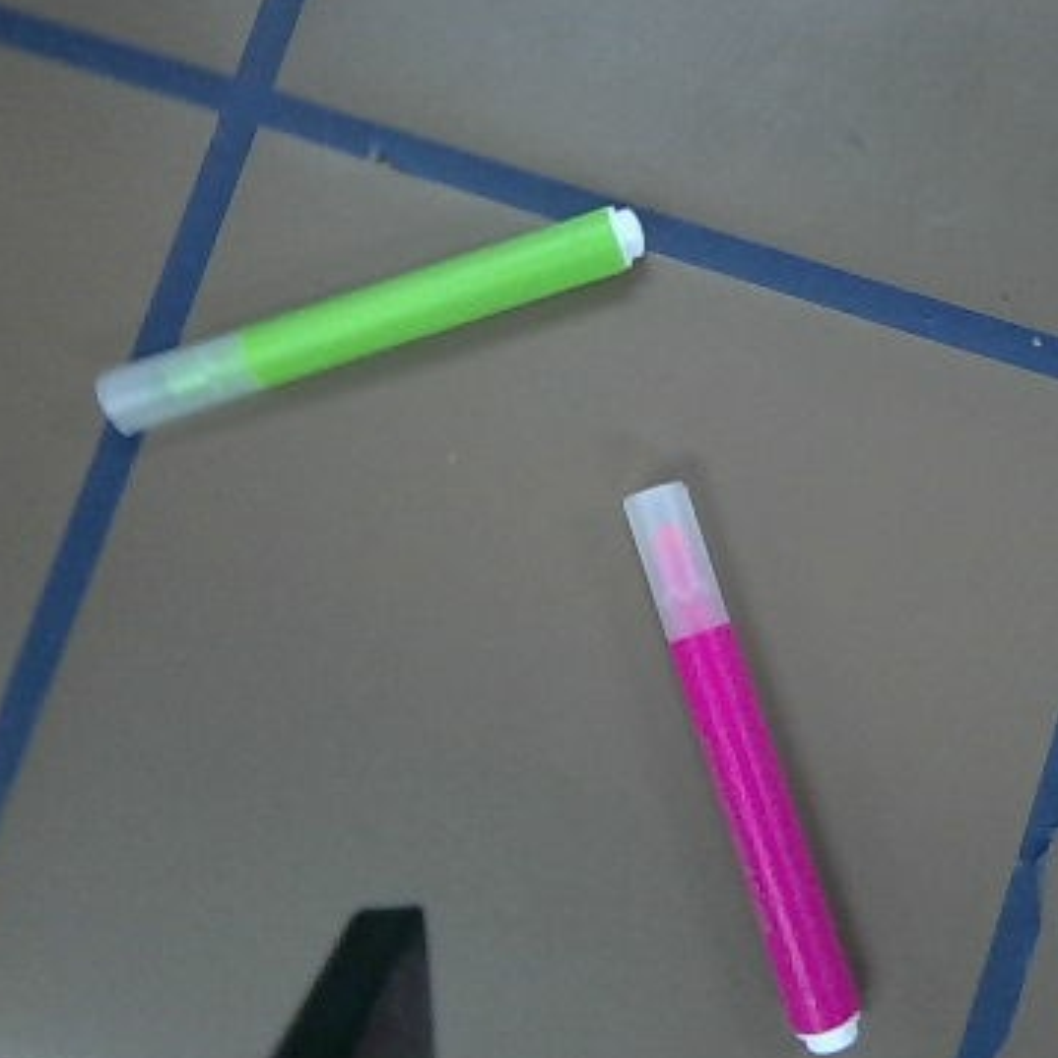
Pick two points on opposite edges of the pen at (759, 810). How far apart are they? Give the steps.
Physical size ≈ 13.3 cm
Edges: (657, 489), (836, 1049)
Size in the image = √((836 - 657)² + (1049 - 489)²) = 588 px
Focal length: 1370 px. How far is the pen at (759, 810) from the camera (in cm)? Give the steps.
Depth = focal length × physical size / size in the image = 1370 × 13.3 / 588 = 31.0 cm
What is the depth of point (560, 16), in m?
0.342
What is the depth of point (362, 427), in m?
0.332
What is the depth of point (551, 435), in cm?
33.1
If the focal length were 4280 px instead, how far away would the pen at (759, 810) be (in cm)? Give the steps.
Depth = focal length × physical size / size in the image = 4280 × 13.3 / 588 = 96.8 cm
